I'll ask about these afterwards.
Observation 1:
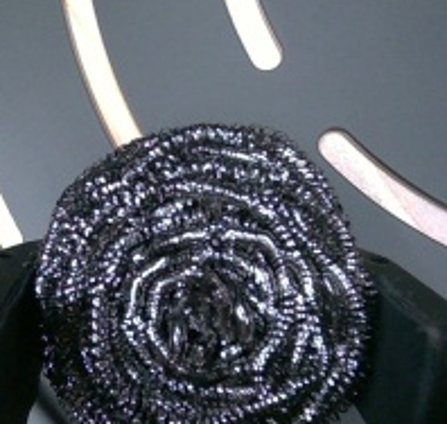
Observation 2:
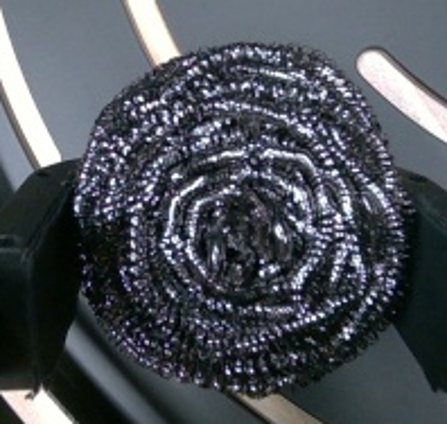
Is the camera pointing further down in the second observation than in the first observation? yes
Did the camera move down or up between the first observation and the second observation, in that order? down
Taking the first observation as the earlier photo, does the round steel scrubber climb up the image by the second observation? yes
